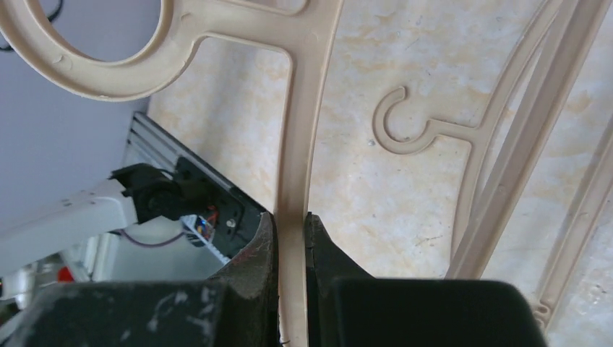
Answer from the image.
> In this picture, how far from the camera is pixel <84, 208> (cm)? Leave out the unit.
38.9
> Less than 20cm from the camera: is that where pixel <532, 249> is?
No
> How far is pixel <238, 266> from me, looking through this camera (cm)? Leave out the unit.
8.4
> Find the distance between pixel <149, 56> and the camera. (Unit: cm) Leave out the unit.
12.3
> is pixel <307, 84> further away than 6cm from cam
Yes
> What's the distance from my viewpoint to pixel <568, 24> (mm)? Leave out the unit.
273
